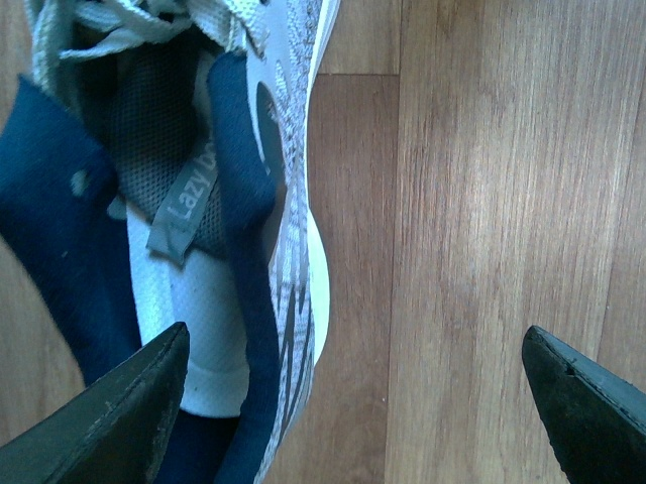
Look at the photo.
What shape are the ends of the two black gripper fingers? The ends of the fingers are rounded.
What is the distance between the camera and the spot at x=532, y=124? around 7.1in
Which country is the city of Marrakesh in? Morocco
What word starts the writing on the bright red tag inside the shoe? The tag is grey rather than red, and its writing starts with "Lazy".
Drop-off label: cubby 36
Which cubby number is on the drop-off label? The drop-off label says cubby 36.
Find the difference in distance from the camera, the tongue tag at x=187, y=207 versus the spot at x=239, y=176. around 2.7in
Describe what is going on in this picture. A fabric shoe with dark blue edging and pale laces is seen from above on a brown wood-look surface. Two black, ridged gripper fingers reach in from the bottom corners, with the shoe on the left side of the view.
